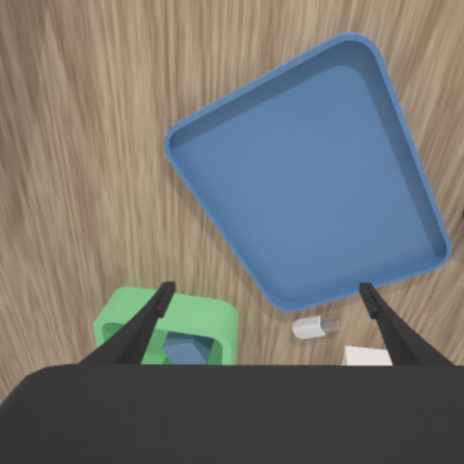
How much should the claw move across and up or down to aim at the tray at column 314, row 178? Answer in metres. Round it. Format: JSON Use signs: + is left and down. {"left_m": -0.03, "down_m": -0.01}
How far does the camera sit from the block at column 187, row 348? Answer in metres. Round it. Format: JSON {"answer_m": 0.31}
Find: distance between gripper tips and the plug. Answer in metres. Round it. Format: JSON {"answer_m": 0.20}
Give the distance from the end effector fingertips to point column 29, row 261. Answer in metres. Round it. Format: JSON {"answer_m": 0.29}
